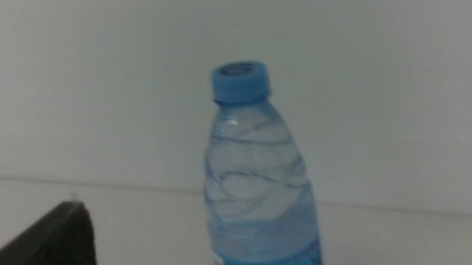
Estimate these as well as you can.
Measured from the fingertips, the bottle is 0.241 m away.
